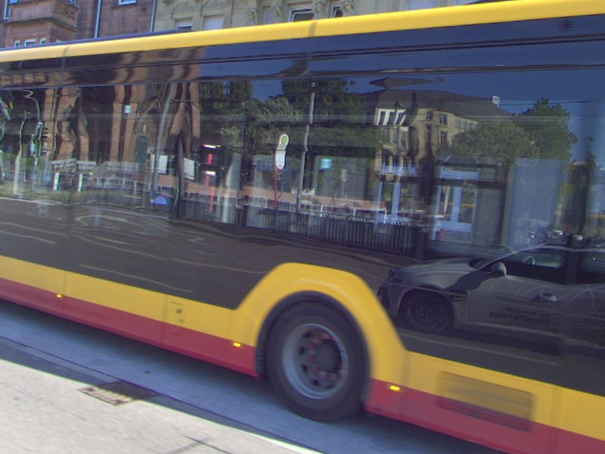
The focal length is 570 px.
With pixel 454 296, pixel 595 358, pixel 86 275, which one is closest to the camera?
pixel 595 358

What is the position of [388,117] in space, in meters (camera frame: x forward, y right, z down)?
(4.52, 0.67, -0.82)

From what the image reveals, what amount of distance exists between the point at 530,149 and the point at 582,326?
255 centimetres

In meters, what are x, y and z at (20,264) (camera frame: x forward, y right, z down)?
(6.72, -3.33, 0.42)

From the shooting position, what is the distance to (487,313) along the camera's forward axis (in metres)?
3.85

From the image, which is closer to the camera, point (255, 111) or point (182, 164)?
point (255, 111)

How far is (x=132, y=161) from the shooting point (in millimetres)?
9316

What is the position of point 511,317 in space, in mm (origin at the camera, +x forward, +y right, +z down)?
(3821, 1386, 578)

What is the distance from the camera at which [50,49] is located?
6.53m

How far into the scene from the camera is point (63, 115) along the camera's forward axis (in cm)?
666

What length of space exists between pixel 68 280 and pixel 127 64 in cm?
232

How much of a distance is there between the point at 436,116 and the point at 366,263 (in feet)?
3.81

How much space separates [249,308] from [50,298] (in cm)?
277

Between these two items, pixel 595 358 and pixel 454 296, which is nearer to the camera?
pixel 595 358

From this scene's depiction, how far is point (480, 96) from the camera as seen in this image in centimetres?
395

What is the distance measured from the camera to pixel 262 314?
4.86 m

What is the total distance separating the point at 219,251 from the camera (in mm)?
5122

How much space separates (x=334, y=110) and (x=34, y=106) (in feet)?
13.2

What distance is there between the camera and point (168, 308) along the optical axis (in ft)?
17.8

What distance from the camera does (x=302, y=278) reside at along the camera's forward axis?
470 centimetres

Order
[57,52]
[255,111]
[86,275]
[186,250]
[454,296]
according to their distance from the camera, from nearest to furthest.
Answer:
[454,296], [255,111], [186,250], [86,275], [57,52]

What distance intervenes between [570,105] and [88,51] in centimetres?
482
